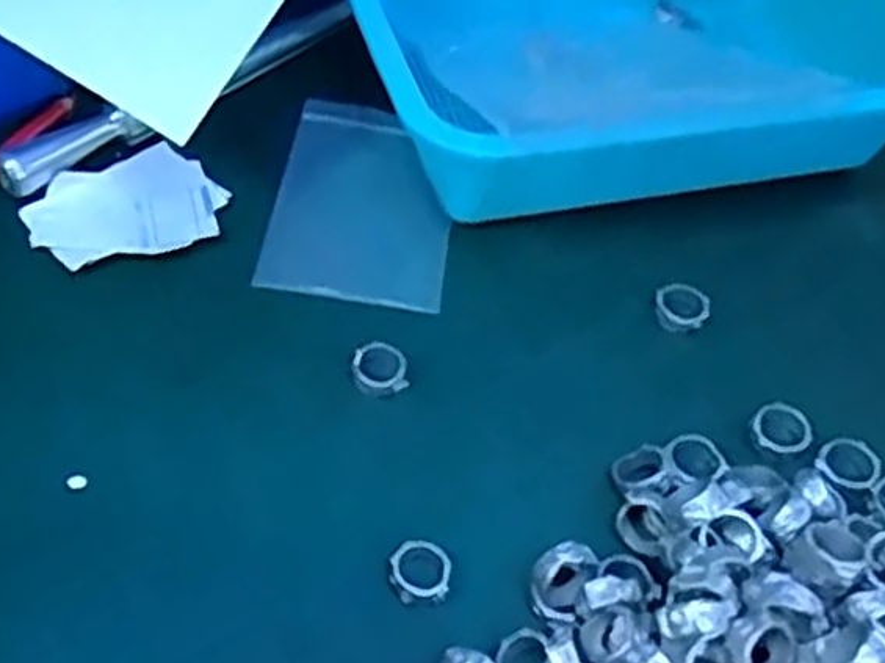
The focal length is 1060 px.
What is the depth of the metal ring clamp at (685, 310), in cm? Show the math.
Opposite edges: (654, 307), (711, 307)
Physical span ≈ 2.4 cm
Apparent span = 711 − 654 = 57 px
Depth = focal length × physical span / apparent span = 1060 × 2.4 / 57 = 44.6 cm
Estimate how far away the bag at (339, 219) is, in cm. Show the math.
Opposite edges: (374, 108), (344, 300)
Physical span ≈ 8.9 cm
Apparent span = √((374 − 344)² + (300 − 108)²) = 194 px
Depth = focal length × physical span / apparent span = 1060 × 8.9 / 194 = 48.6 cm
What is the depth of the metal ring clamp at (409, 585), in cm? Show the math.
Opposite edges: (388, 572), (452, 572)
Physical span ≈ 2.2 cm
Apparent span = 452 − 388 = 64 px
Depth = focal length × physical span / apparent span = 1060 × 2.2 / 64 = 36.4 cm
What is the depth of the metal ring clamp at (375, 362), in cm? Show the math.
Opposite edges: (350, 368), (407, 368)
Physical span ≈ 2.2 cm
Apparent span = 407 − 350 = 57 px
Depth = focal length × physical span / apparent span = 1060 × 2.2 / 57 = 40.9 cm
